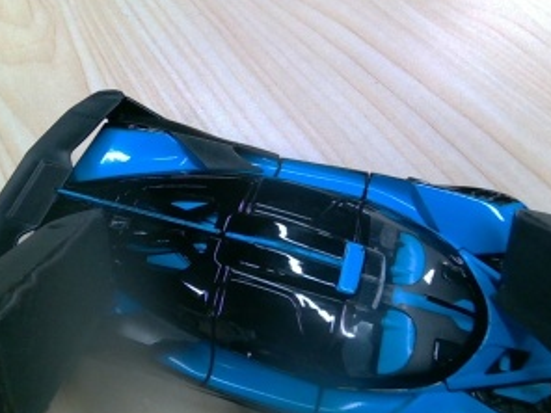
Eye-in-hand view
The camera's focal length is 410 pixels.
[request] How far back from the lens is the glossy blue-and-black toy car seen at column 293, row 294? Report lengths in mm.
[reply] ~86 mm
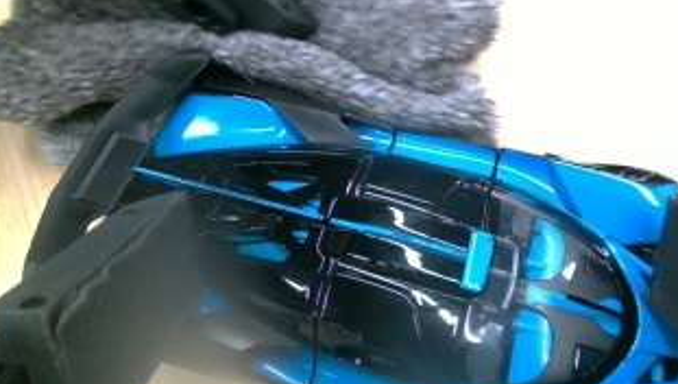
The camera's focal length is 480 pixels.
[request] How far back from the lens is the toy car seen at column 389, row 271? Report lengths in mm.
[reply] ~86 mm
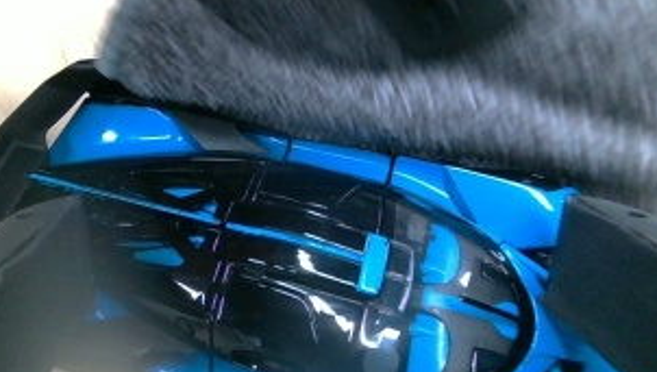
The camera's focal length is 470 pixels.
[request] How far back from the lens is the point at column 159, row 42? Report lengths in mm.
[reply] ~101 mm
